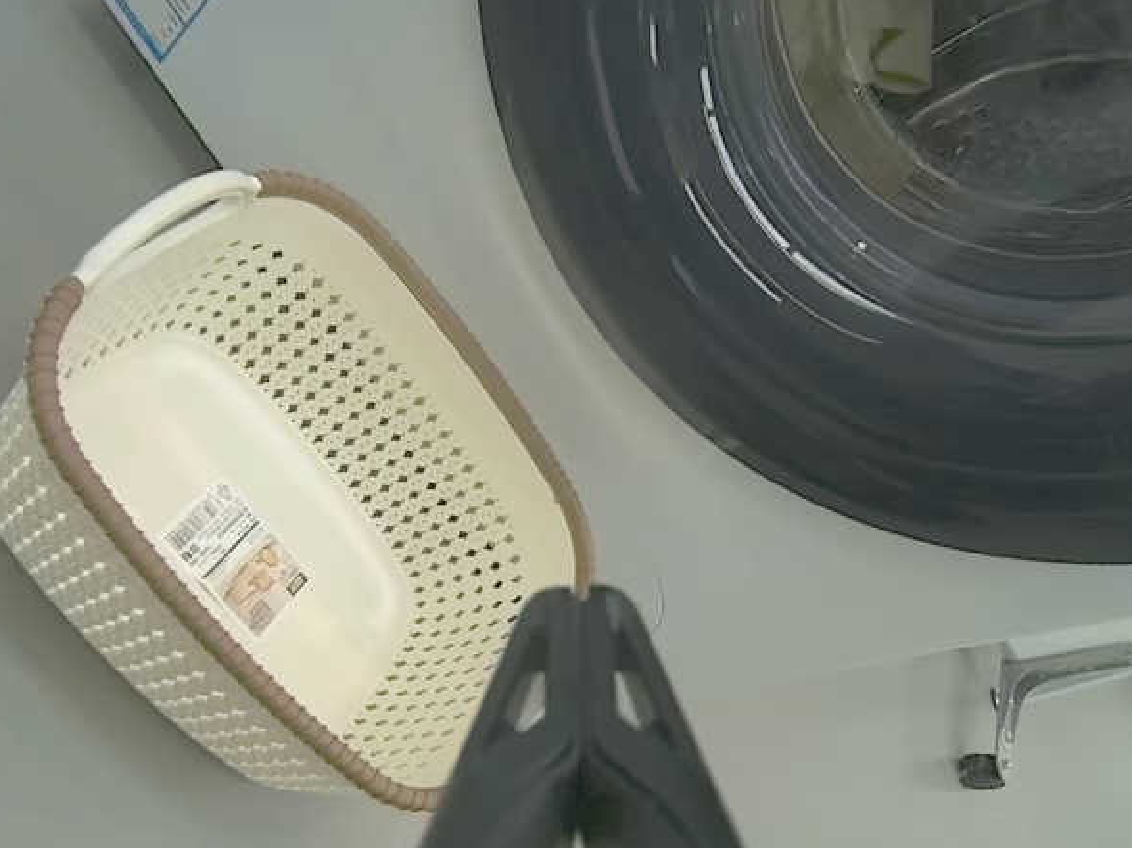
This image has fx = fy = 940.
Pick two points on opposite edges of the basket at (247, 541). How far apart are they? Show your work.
Physical size ≈ 25.0 cm
Edge pixels: (118, 671), (462, 328)
Size in pixels = √((462 - 118)² + (671 - 328)²) = 486 px
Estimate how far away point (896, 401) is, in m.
0.445
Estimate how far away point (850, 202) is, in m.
0.462
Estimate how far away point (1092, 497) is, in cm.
41.8
